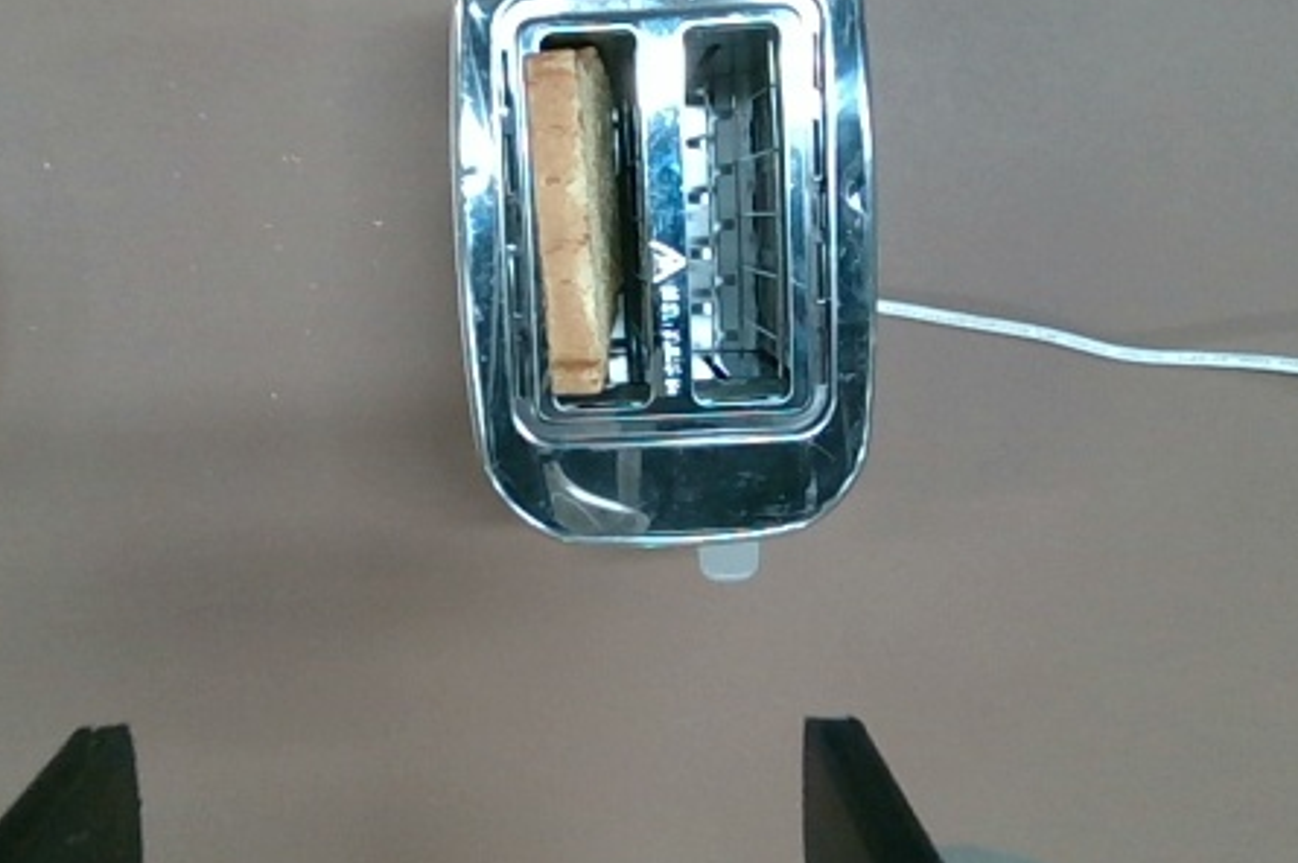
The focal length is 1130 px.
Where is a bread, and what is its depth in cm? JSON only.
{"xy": [570, 86], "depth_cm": 41.4}
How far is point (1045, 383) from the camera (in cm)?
58.6
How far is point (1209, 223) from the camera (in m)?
0.574
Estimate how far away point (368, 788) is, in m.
0.627
